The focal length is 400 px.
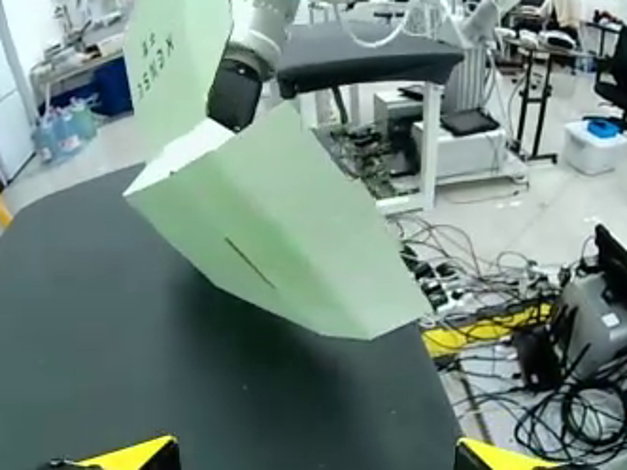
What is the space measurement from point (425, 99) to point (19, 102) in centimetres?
442.9

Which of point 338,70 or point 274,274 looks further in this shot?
point 338,70

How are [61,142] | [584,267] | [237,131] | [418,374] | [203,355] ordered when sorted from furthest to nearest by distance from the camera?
[61,142] → [584,267] → [237,131] → [203,355] → [418,374]

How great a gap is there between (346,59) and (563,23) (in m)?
4.066

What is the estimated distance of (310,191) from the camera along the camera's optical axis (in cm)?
16.7

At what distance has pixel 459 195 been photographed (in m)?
1.901

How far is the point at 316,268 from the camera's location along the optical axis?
0.191m

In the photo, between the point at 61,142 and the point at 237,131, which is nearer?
the point at 237,131

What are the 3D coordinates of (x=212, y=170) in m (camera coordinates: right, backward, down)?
(-0.044, -0.170, -0.029)

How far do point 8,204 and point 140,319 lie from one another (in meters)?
3.532

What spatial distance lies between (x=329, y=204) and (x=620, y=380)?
117.2cm

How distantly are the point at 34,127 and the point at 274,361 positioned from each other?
4.183m

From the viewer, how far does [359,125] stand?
2.212 metres

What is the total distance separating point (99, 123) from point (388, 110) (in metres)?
3.490

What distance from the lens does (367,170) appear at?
76.71 inches

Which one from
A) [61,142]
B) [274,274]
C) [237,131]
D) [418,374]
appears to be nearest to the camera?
[274,274]

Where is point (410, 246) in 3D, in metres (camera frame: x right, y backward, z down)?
(0.404, -1.629, 0.041)

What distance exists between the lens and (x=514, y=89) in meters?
3.130

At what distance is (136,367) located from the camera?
1.136 ft

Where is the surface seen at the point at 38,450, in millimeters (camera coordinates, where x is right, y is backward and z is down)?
(-269, -274, 193)

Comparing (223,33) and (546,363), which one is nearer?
(223,33)

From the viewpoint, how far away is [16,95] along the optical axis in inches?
135.22

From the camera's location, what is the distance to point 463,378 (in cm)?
101.2
